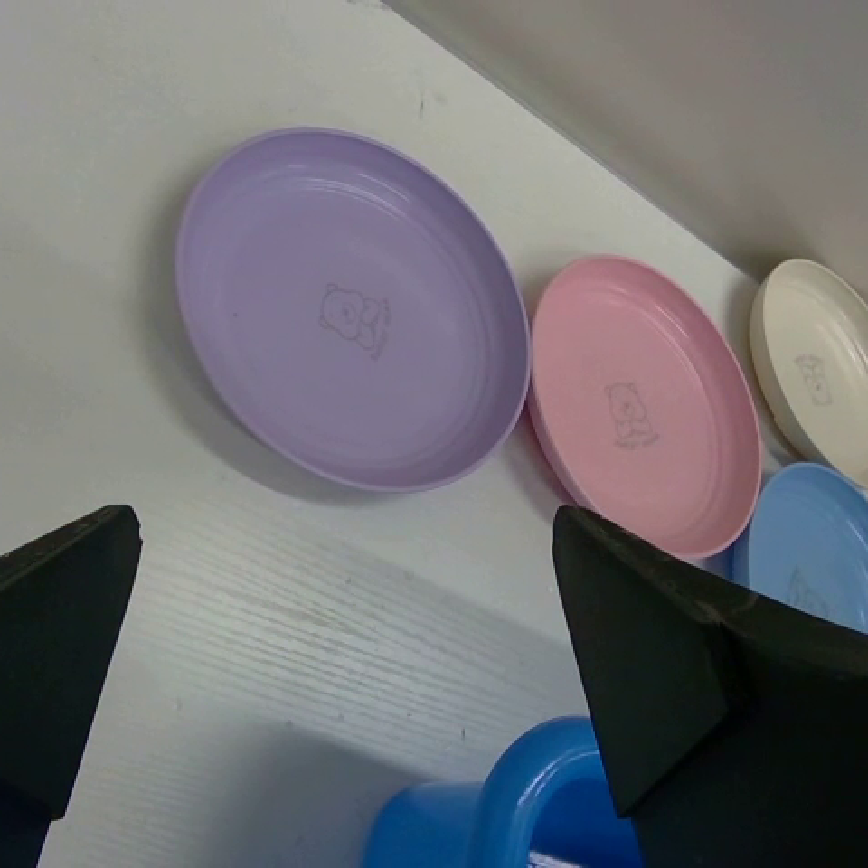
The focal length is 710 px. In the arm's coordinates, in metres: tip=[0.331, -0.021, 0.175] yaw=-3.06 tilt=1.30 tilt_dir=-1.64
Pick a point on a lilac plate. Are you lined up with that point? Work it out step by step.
Lilac plate: pixel (351, 306)
Spot straight below the gripper: (175, 621)
Offset right in the image: about 0.074 m
Offset up in the image: about 0.167 m
Image right, in the arm's axes = (cos(yaw), sin(yaw)) = (cos(-3.06), sin(-3.06)) = (-0.997, -0.082)
Image up, in the arm's axes = (-sin(yaw), cos(yaw)) = (0.082, -0.997)
Move = offset right * image right + offset up * image up = 0.074 * (-0.997, -0.082) + 0.167 * (0.082, -0.997) = (-0.060, -0.173) m
New position = tip + move = (0.331, -0.021) + (-0.060, -0.173) = (0.271, -0.194) m
Distance to move = sqrt((-0.060)^2 + (-0.173)^2) = 0.183 m
Lined up (within 0.02 m)? 0.183 >= 0.02, so no
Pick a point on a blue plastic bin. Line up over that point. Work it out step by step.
Blue plastic bin: pixel (545, 800)
Spot straight below the gripper: (175, 621)
Offset right in the image: about 0.086 m
Offset up in the image: about -0.061 m
Image right, in the arm's axes = (cos(yaw), sin(yaw)) = (cos(-3.06), sin(-3.06)) = (-0.997, -0.082)
Image up, in the arm's axes = (-sin(yaw), cos(yaw)) = (0.082, -0.997)
Move = offset right * image right + offset up * image up = 0.086 * (-0.997, -0.082) + (-0.061) * (0.082, -0.997) = (-0.091, 0.054) m
New position = tip + move = (0.331, -0.021) + (-0.091, 0.054) = (0.240, 0.033) m
Distance to move = sqrt((-0.091)^2 + 0.054^2) = 0.106 m
Lined up to begin with (within 0.02 m)? 0.106 >= 0.02, so no
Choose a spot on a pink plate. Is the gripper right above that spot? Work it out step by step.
Pink plate: pixel (641, 398)
Spot straight below the gripper: (175, 621)
Offset right in the image: about 0.285 m
Offset up in the image: about 0.157 m
Image right, in the arm's axes = (cos(yaw), sin(yaw)) = (cos(-3.06), sin(-3.06)) = (-0.997, -0.082)
Image up, in the arm's axes = (-sin(yaw), cos(yaw)) = (0.082, -0.997)
Move = offset right * image right + offset up * image up = 0.285 * (-0.997, -0.082) + 0.157 * (0.082, -0.997) = (-0.271, -0.180) m
New position = tip + move = (0.331, -0.021) + (-0.271, -0.180) = (0.060, -0.201) m
Distance to move = sqrt((-0.271)^2 + (-0.180)^2) = 0.325 m
Lined up (within 0.02 m)? 0.325 >= 0.02, so no
